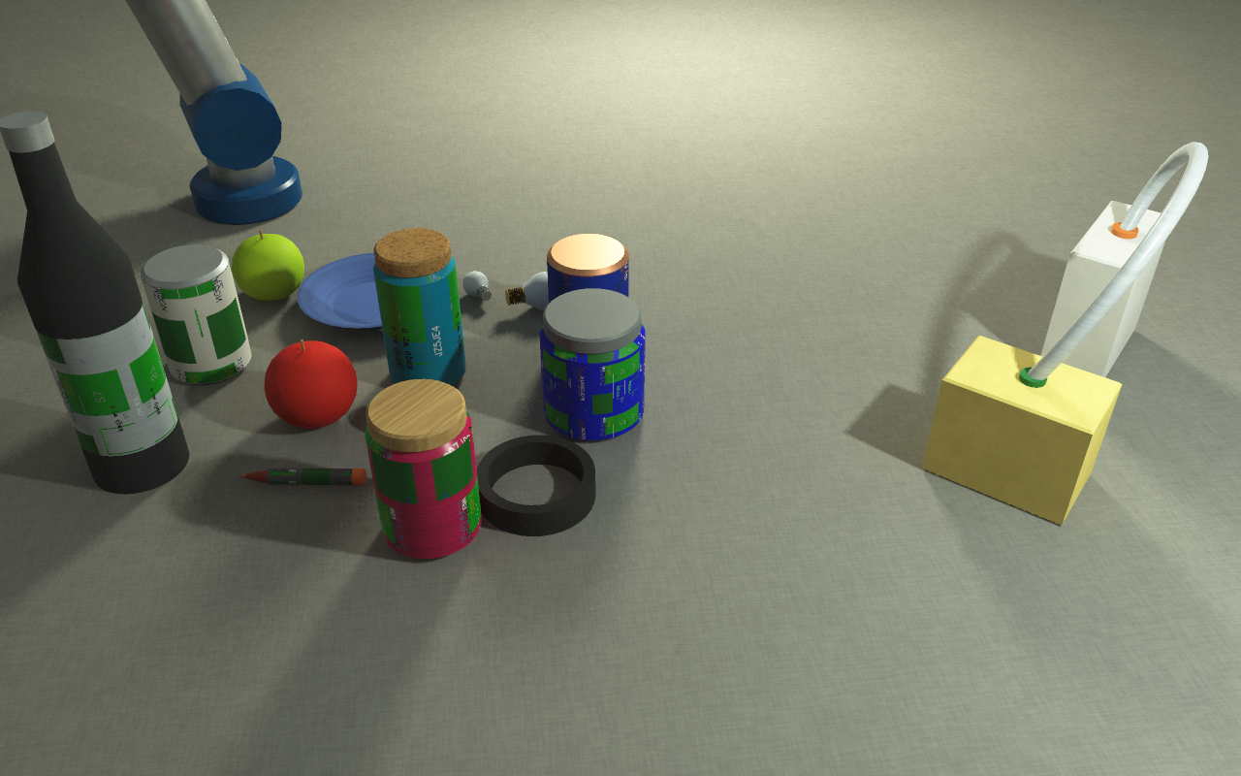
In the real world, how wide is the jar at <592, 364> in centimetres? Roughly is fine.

9

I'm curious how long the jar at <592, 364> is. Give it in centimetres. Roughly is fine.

13

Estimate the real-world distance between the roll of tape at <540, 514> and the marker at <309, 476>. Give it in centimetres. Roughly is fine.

20

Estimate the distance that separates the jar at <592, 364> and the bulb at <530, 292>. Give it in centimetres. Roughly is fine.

22

